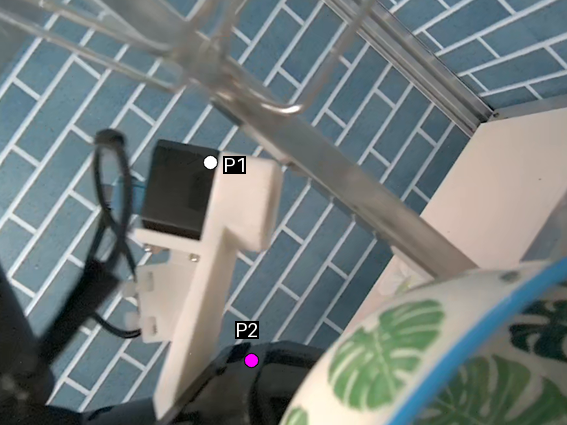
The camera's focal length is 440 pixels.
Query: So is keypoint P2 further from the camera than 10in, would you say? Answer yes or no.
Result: No
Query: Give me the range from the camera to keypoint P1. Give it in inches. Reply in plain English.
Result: About 6.1in from the camera.
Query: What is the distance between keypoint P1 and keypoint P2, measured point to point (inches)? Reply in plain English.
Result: Looks like 2.8in.
